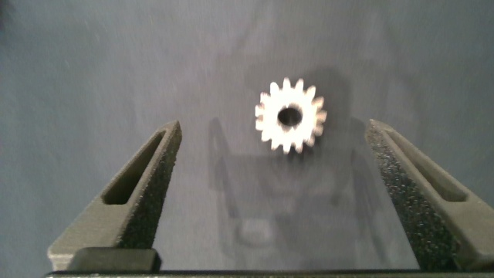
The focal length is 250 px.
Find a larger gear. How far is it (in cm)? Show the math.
Location: (294, 128)
Endpoints: (255, 115), (326, 115)
Span in the image = 326 - 255 = 71 px
Physical span ~ 4.4 cm
Distance from the camera = focal length * physical span / span in the image = 250 * 4.4 / 71 = 15.5 cm
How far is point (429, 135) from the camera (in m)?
0.163
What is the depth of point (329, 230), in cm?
18.3
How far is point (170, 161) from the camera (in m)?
0.110
